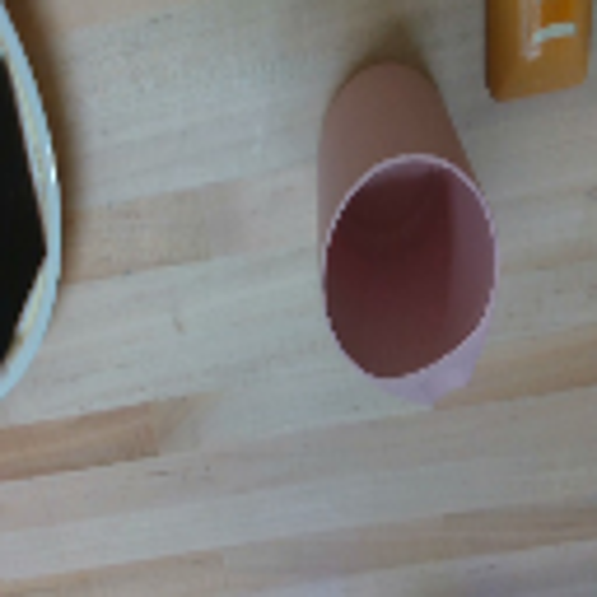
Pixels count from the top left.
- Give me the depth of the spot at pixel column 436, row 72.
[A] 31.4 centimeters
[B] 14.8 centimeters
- A
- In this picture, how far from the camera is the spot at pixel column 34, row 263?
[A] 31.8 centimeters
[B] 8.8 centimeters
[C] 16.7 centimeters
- A
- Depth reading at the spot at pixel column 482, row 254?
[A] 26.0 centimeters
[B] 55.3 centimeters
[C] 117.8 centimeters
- A
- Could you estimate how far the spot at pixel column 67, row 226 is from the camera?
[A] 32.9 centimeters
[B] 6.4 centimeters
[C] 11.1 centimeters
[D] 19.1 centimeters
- A
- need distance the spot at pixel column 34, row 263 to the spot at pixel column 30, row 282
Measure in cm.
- 0.9 centimeters
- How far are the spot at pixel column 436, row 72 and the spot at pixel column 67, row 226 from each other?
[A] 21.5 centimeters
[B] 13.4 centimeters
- A
